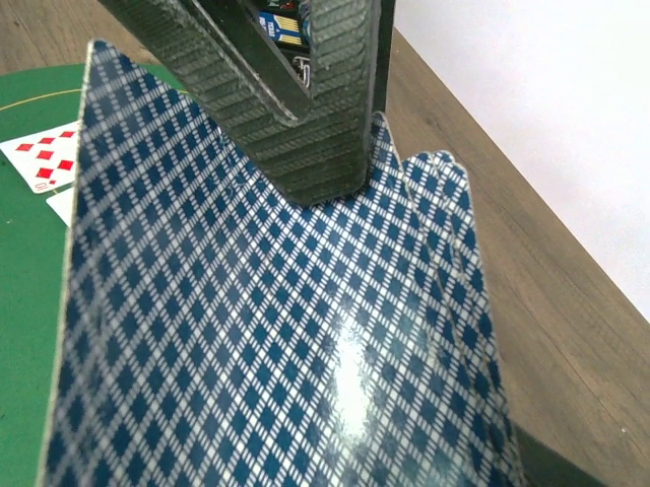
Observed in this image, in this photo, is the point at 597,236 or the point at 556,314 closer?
the point at 556,314

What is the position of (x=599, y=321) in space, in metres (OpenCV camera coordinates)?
(0.338, 0.095, 0.479)

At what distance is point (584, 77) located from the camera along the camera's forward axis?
0.474 metres

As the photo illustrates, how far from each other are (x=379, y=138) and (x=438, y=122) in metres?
0.546

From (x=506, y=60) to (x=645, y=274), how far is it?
334 mm

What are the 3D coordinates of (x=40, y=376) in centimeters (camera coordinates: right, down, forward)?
(-19.3, 9.1, 26.7)

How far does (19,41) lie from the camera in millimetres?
401

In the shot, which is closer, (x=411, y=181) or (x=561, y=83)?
(x=411, y=181)

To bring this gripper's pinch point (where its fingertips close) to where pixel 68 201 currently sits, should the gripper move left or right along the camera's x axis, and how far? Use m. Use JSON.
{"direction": "left", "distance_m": 0.216}

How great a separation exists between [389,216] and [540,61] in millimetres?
568

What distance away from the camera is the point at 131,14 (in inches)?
2.47

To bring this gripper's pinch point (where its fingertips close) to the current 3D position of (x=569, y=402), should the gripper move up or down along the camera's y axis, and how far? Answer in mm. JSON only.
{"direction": "down", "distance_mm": 130}

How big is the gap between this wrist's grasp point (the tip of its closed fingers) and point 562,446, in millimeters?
396

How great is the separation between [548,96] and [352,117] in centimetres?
56.1

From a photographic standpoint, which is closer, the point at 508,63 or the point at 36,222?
the point at 36,222

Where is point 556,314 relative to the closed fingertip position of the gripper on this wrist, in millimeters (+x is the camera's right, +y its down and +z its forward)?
(271, 48, 365)

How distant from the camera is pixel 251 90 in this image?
0.066 metres

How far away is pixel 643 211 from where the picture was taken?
1.554 ft

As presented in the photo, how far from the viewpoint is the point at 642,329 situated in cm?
49.7

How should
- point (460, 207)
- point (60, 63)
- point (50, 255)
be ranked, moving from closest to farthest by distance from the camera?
point (460, 207)
point (50, 255)
point (60, 63)

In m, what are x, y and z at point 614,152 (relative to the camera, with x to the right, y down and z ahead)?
(0.355, -0.110, 0.476)

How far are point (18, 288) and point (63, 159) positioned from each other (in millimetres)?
121

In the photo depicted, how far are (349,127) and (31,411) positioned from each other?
302 mm

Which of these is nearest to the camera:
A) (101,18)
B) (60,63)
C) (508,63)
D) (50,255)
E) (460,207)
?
(460,207)

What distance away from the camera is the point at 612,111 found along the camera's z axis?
0.463 m

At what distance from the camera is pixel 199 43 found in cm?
6.4

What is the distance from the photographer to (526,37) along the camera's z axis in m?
0.511
